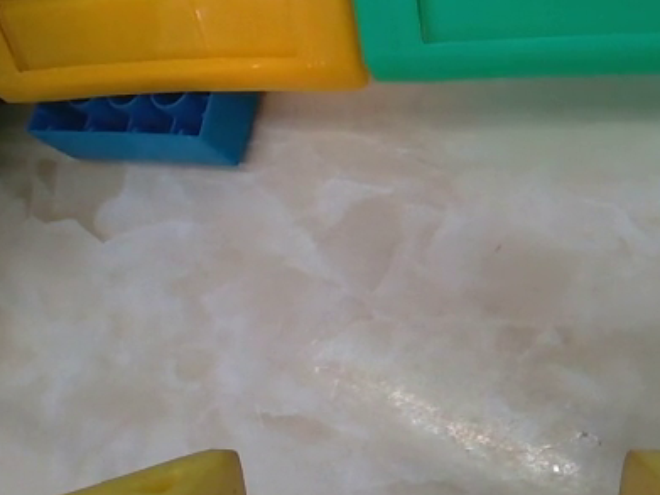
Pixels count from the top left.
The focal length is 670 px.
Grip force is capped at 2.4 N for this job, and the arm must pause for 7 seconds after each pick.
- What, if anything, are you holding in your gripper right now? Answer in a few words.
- Nothing, it's empty.
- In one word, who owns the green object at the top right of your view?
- Unknown
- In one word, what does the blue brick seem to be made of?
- Plastic
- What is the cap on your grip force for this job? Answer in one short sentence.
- My grip force is capped at 2.4 N.
